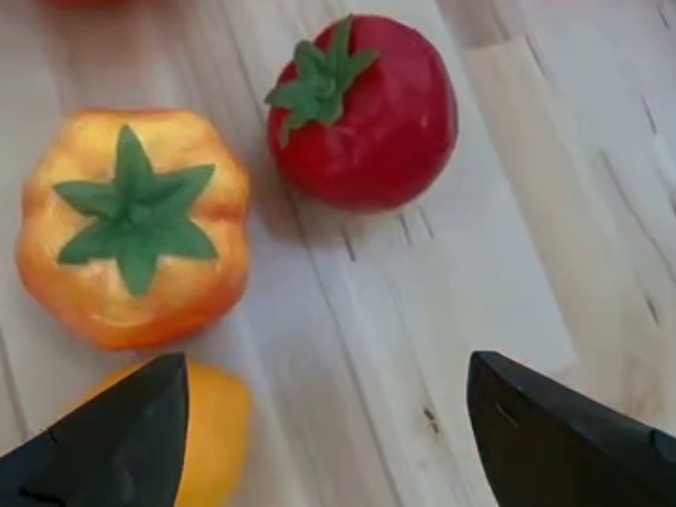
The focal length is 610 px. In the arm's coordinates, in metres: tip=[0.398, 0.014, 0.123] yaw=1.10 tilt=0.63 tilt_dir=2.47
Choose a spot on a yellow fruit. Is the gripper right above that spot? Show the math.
Yellow fruit: pixel (218, 392)
Spot straight below the gripper: (257, 415)
Error right in the picture: about -0.017 m
Error up in the picture: about 0.005 m
Picture right, in the arm's axes = (cos(yaw), sin(yaw)) = (cos(1.10), sin(1.10)) = (0.454, 0.891)
Picture up, in the arm's axes = (-sin(yaw), cos(yaw)) = (-0.891, 0.454)
Move = error right * picture right + error up * picture up = -0.017 * (0.454, 0.891) + 0.005 * (-0.891, 0.454) = (-0.012, -0.013) m
Target = tip + move = (0.398, 0.014) + (-0.012, -0.013) = (0.386, 0.001) m
Length of the move = sqrt((-0.012)^2 + (-0.013)^2) = 0.018 m
Lined up (within 0.02 m)? 0.018 < 0.02, so yes
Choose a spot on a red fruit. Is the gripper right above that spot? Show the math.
Red fruit: pixel (363, 97)
Spot straight below the gripper: (257, 415)
Error right in the picture: about 0.027 m
Error up in the picture: about 0.098 m
Picture right, in the arm's axes = (cos(yaw), sin(yaw)) = (cos(1.10), sin(1.10)) = (0.454, 0.891)
Picture up, in the arm's axes = (-sin(yaw), cos(yaw)) = (-0.891, 0.454)
Move = error right * picture right + error up * picture up = 0.027 * (0.454, 0.891) + 0.098 * (-0.891, 0.454) = (-0.075, 0.069) m
Target = tip + move = (0.398, 0.014) + (-0.075, 0.069) = (0.323, 0.083) m
Length of the move = sqrt((-0.075)^2 + 0.069^2) = 0.102 m
Lined up (within 0.02 m)? 0.102 >= 0.02, so no
